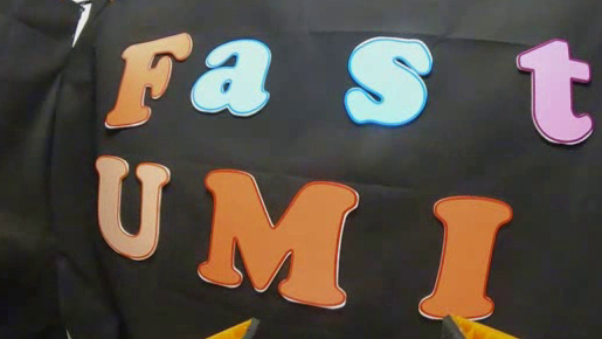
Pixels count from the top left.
Measured from the camera, pixel column 574, row 150 is 616 mm away.
Of the two, pixel column 161, row 12 and pixel column 236, row 293, the farther is pixel column 161, row 12.
In this image, the depth of pixel column 336, row 139 is roughly 765 mm.
From where the picture was taken, pixel column 400, row 206 is about 704 mm away.
Pixel column 374, row 170 is at a depth of 729 mm.
The z-distance from the camera to pixel column 549, row 336 is 567 mm.
A straight line from pixel column 549, row 336 to pixel column 236, row 293 would be 679 mm long.
